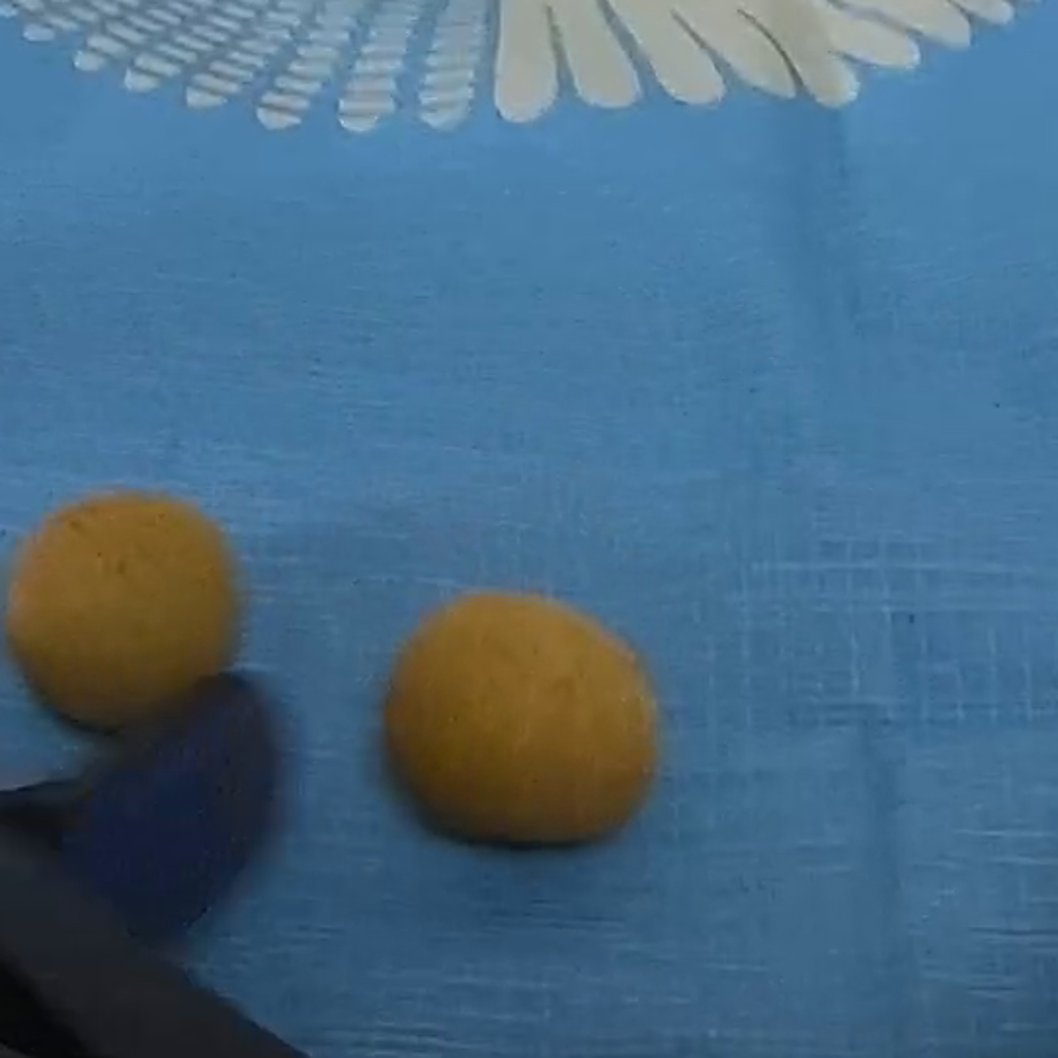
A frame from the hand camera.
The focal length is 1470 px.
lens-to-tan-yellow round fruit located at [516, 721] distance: 13.3 centimetres
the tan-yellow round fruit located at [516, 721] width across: 2.7 centimetres
